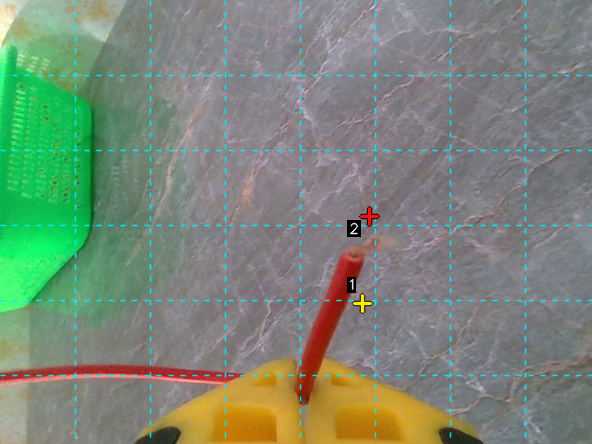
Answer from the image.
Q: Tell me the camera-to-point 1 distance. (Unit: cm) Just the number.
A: 18.4
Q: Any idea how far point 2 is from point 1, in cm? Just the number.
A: 3.9
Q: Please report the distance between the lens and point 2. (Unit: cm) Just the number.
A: 18.7
